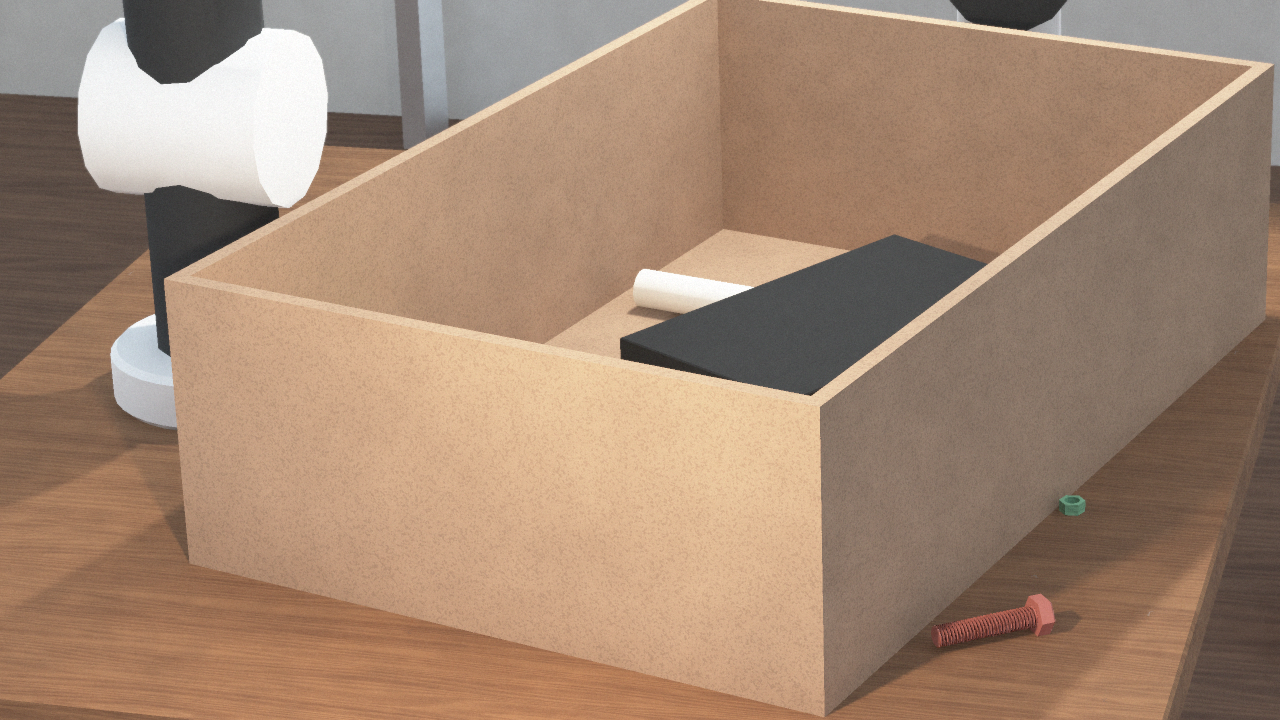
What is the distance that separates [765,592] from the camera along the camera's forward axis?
1.790m

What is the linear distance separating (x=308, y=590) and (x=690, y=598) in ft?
0.811

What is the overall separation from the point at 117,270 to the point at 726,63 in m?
2.697

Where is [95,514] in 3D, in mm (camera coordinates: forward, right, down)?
(2056, -314, 89)

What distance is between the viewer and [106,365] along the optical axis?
2.267 meters

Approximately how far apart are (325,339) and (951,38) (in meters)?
0.595

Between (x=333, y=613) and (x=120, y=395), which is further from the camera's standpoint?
(x=120, y=395)

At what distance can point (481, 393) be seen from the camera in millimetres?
1840

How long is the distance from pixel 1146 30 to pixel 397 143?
1.145 meters

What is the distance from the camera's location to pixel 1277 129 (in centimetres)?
520.1

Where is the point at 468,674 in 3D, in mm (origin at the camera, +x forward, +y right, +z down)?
(1855, -89, 163)

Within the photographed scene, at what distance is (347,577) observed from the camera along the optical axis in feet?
6.343

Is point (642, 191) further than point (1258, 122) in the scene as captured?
Yes

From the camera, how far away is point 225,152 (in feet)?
6.881

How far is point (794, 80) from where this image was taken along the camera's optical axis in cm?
238.0

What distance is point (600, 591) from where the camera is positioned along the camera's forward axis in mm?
1845

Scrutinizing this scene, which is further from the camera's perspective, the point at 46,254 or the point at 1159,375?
the point at 46,254

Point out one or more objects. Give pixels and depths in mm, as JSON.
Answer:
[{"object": "bolt", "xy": [998, 623], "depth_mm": 1862}]
